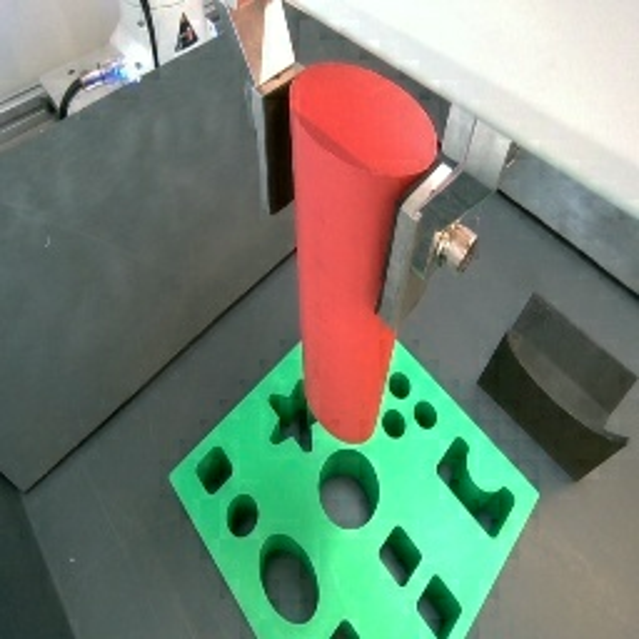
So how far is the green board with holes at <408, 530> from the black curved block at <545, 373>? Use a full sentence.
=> The vector from the green board with holes at <408, 530> to the black curved block at <545, 373> has a length of 0.191 m.
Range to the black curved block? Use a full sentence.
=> Seen from the camera, the black curved block lies at a depth of 0.386 m.
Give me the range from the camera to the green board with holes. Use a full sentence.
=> In camera coordinates, the green board with holes has a depth of 0.317 m.
